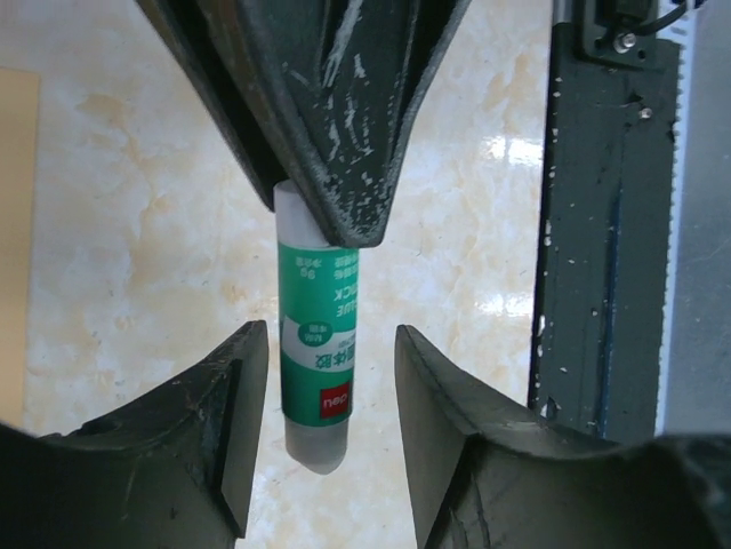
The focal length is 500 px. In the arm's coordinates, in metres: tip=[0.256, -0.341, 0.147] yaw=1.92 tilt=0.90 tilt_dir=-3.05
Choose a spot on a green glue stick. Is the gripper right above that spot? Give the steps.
Green glue stick: at (318, 265)
Where the gripper would land: (327, 338)
Error right in the picture ≈ -0.016 m
Error up in the picture ≈ 0.022 m
Picture right, in the arm's axes = (cos(yaw), sin(yaw)) = (cos(1.92), sin(1.92)) = (-0.342, 0.940)
Picture up, in the arm's axes = (-sin(yaw), cos(yaw)) = (-0.940, -0.342)
Move = error right * picture right + error up * picture up = -0.016 * (-0.342, 0.940) + 0.022 * (-0.940, -0.342) = (-0.015, -0.023) m
Target = tip + move = (0.256, -0.341) + (-0.015, -0.023) = (0.241, -0.364) m
Length of the move = sqrt((-0.015)^2 + (-0.023)^2) = 0.027 m
Lined up (within 0.02 m)? 0.027 >= 0.02, so no
